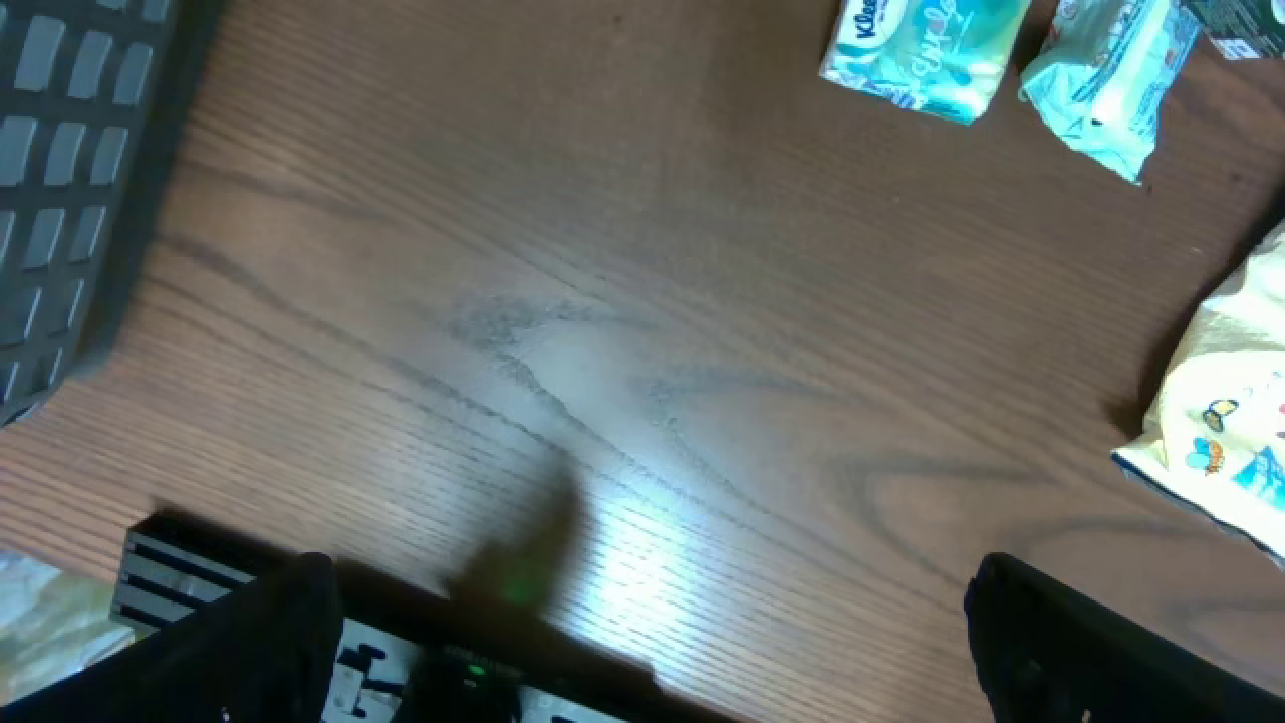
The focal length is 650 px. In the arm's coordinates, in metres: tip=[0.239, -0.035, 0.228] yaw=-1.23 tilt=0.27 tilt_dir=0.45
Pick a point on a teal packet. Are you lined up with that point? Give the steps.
Teal packet: at (1099, 77)
Where the gripper would land: (657, 339)
Offset right in the image ≈ 0.176 m
Offset up in the image ≈ 0.116 m
Image right, in the arm's axes = (cos(yaw), sin(yaw)) = (cos(-1.23), sin(-1.23)) = (0.334, -0.942)
Image up, in the arm's axes = (-sin(yaw), cos(yaw)) = (0.942, 0.334)
Move = offset right × image right + offset up × image up = 0.176 × (0.334, -0.942) + 0.116 × (0.942, 0.334) = (0.168, -0.127) m
Target = tip + move = (0.239, -0.035) + (0.168, -0.127) = (0.407, -0.162) m
Length of the move = √(0.168² + (-0.127)²) = 0.211 m
Lined up (within 0.02 m)? 0.211 ≥ 0.02, so no
